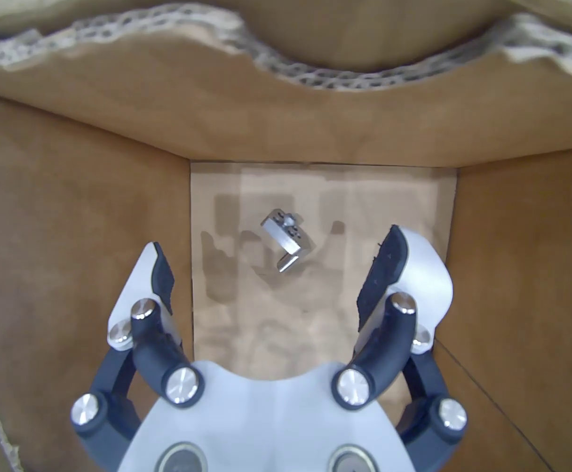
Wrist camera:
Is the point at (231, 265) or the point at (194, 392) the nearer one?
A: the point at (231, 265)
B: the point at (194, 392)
B
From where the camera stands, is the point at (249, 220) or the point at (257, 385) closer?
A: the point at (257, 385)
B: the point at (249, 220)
A
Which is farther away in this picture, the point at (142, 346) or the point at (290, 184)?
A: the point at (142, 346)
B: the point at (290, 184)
B
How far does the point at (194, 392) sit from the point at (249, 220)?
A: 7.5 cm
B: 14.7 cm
B
